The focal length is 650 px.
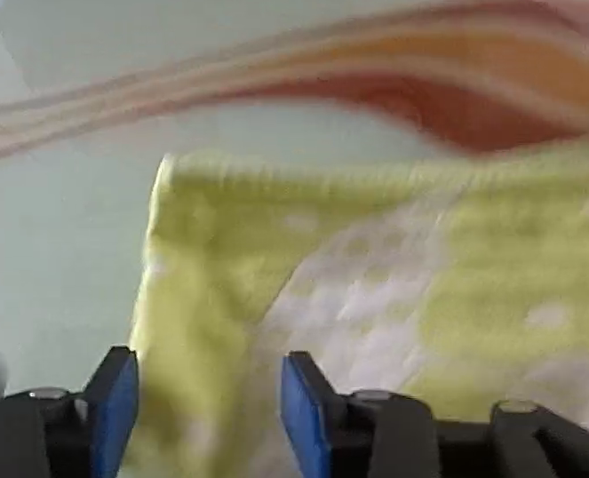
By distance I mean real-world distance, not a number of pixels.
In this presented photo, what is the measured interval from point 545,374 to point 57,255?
19.4 centimetres

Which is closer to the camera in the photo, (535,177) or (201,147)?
(535,177)

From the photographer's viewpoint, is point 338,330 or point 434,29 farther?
point 434,29

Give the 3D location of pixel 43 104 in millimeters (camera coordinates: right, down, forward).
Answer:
(-138, -74, 341)

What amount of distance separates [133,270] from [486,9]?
225 mm

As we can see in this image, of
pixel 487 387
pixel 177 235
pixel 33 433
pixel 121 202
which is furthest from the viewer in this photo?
pixel 121 202

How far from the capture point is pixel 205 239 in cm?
22.4

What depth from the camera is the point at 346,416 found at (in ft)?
0.329

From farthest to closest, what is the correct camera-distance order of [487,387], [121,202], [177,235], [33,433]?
[121,202]
[177,235]
[487,387]
[33,433]

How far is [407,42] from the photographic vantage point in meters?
0.317

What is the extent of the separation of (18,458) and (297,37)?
0.296 meters

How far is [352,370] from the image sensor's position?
0.626 feet

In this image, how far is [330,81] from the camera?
1.006 feet

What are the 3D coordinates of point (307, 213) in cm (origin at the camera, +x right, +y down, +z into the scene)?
(0.5, -0.9, 23.1)

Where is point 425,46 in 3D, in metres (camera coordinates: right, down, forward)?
(0.066, -0.094, 0.313)

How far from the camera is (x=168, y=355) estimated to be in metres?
0.188

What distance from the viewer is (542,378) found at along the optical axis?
179 millimetres

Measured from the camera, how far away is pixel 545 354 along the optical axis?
0.183 meters

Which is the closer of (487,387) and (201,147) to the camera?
(487,387)

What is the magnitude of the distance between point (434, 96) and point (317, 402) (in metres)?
0.211

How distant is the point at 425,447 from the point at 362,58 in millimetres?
259

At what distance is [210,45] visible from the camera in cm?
34.6

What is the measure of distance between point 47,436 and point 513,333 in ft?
0.471
